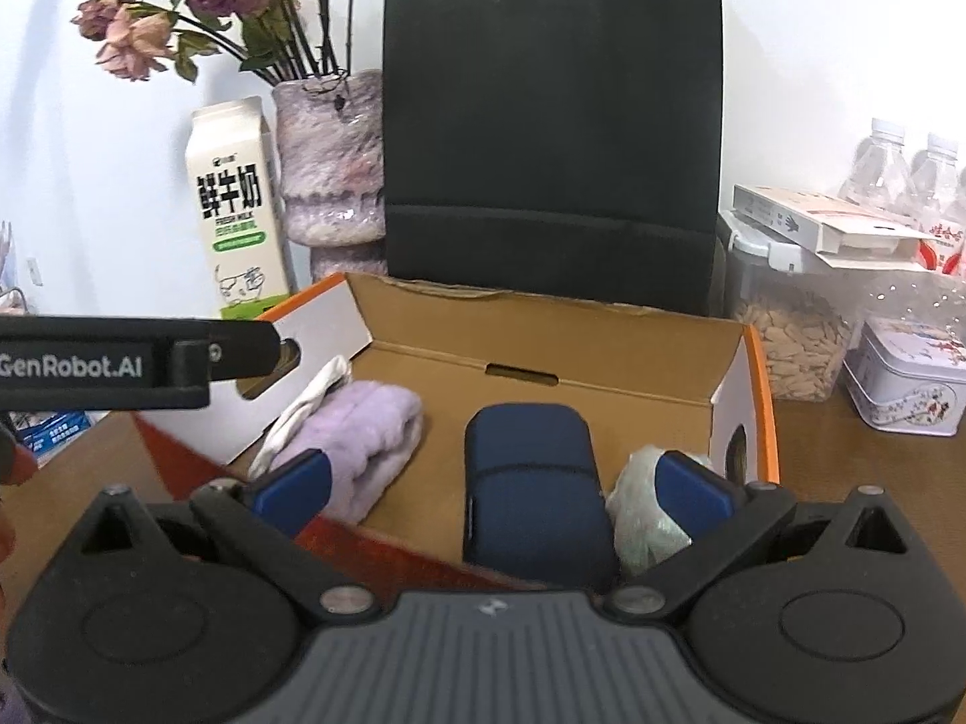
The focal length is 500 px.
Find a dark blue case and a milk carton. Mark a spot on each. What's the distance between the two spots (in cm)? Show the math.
Dark blue case: at (534, 484), depth ~ 23.4 cm
Milk carton: at (236, 210), depth ~ 38.1 cm
Offset in the image plane ~ 30.5 cm
Depth offset = 38.1 - 23.4 = 14.7 cm
Total distance = sqrt(offset in the image plane**2 + depth offset**2) = sqrt(30.5**2 + 14.7**2) = 33.9 cm
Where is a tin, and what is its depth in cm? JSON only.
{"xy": [915, 384], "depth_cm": 26.6}
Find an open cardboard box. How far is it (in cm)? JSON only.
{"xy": [561, 337], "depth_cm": 35.7}
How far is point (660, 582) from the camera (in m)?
0.06
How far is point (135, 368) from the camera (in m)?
0.10
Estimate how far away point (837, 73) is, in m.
0.31
